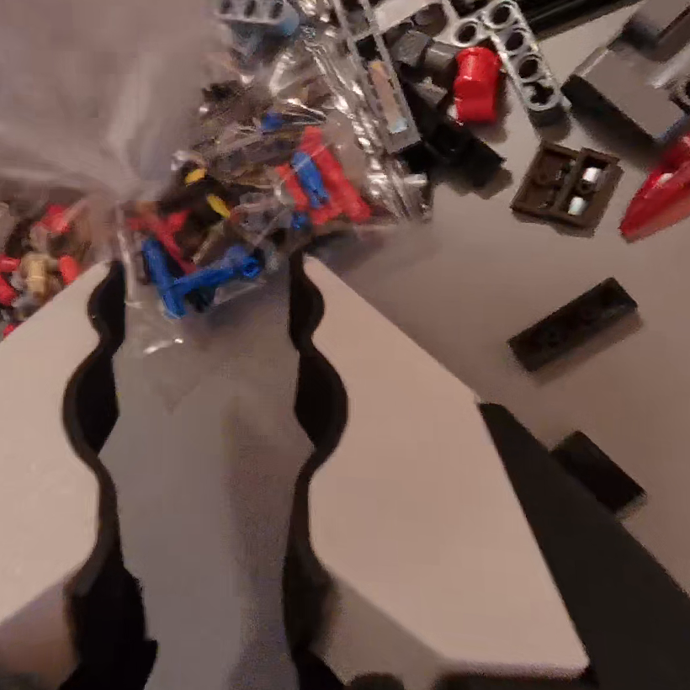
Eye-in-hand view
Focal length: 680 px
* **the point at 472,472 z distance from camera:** 0.088 m.
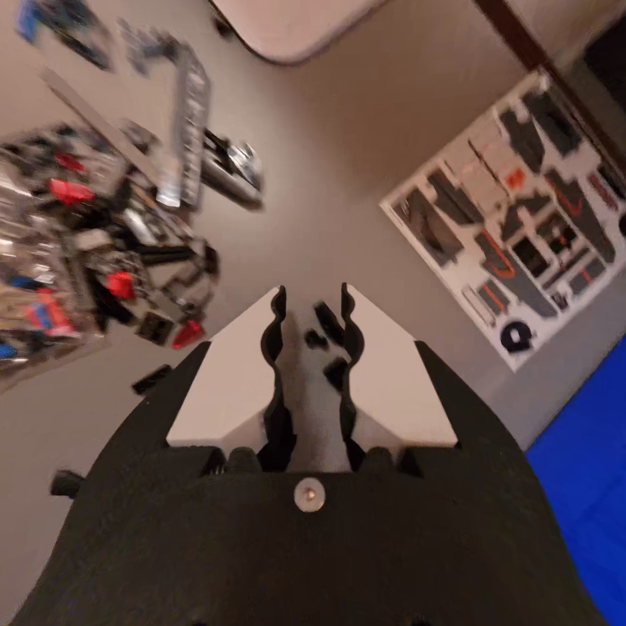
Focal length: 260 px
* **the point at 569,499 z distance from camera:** 0.146 m.
